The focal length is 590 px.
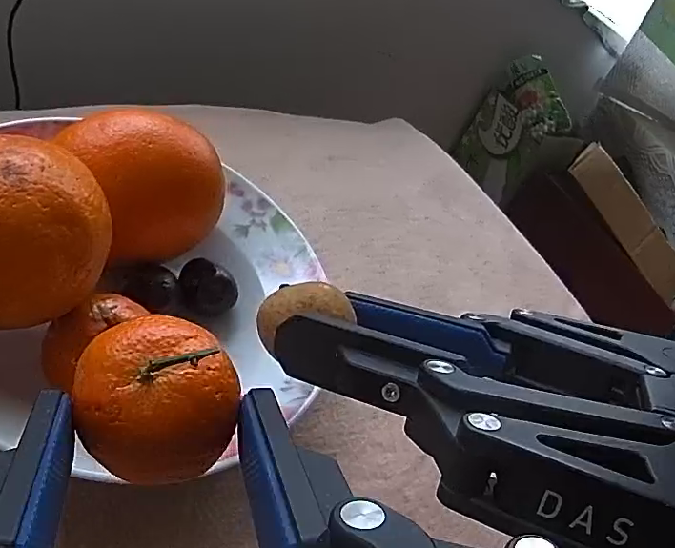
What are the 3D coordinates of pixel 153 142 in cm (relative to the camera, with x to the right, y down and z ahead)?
(-6.6, -4.8, 20.2)

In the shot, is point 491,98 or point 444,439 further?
point 491,98

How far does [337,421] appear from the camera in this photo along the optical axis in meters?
0.237

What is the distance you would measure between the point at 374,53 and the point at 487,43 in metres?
0.219

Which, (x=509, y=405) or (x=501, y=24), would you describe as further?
(x=501, y=24)

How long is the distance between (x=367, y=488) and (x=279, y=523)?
0.480 ft

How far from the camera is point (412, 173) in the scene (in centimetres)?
44.0

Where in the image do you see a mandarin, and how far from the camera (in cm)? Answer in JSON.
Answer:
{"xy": [158, 395], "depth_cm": 10.6}

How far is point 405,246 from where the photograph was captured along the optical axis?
0.362m

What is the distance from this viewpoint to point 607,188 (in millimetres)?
773

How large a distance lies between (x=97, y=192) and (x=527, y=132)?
759 millimetres

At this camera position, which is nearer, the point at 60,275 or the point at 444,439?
the point at 444,439

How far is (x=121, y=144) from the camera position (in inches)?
7.72

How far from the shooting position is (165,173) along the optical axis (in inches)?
8.01

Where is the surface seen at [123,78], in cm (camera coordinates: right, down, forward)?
(-17.6, -16.8, 45.4)

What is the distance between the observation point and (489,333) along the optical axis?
18.1cm

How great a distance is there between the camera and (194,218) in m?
0.217

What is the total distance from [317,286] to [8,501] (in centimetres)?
11.3
